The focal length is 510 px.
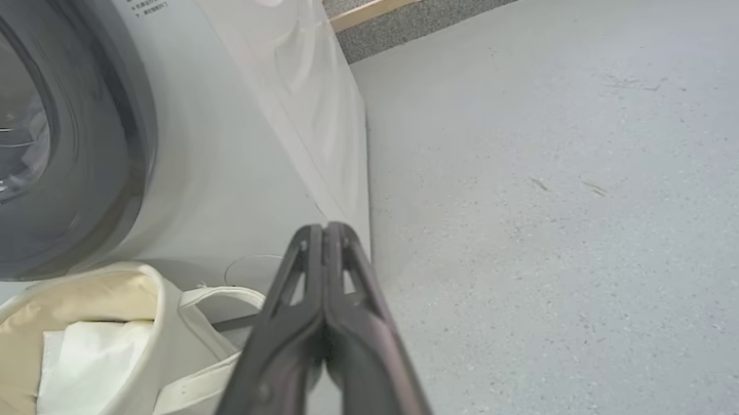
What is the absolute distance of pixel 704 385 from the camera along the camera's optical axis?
48.6 cm

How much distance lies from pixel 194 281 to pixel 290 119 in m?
0.255

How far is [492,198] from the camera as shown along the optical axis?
73.3cm

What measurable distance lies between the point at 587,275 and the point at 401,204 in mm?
285

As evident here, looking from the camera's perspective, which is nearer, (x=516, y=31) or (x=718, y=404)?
(x=718, y=404)

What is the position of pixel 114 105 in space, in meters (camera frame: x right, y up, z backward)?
(-0.218, 0.086, -0.404)

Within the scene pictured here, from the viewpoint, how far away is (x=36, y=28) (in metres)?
0.364

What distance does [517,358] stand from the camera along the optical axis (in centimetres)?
56.5

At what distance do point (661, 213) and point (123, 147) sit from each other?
23.67 inches

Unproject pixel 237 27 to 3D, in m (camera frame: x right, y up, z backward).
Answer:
(-0.125, 0.170, -0.454)

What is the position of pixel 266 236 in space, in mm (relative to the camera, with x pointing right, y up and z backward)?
(-123, -34, -584)

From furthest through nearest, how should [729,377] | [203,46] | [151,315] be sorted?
[151,315] → [729,377] → [203,46]

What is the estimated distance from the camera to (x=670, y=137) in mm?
697

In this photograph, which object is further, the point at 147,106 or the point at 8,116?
the point at 8,116

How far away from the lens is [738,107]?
0.690m

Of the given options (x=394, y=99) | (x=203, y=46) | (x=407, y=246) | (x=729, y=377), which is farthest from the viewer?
(x=394, y=99)

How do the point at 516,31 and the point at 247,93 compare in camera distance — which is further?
the point at 516,31

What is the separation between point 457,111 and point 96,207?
0.618 metres

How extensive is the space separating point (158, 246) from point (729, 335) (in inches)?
23.72

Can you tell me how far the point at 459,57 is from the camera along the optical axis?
100.8 centimetres

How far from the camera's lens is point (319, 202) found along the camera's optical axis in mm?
559

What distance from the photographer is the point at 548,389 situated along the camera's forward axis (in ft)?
1.746

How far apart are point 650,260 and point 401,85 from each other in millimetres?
580
